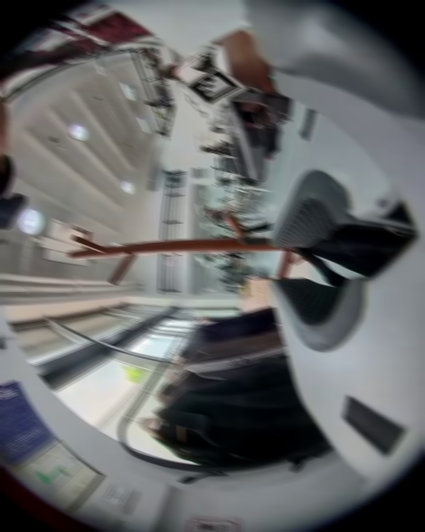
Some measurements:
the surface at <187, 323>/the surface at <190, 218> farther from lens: The surface at <190, 218>.
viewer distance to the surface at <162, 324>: 232 cm.
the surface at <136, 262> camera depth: 490 cm.
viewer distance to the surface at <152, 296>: 399 cm.
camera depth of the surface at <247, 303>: 263 cm.
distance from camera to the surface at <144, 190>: 511 cm.
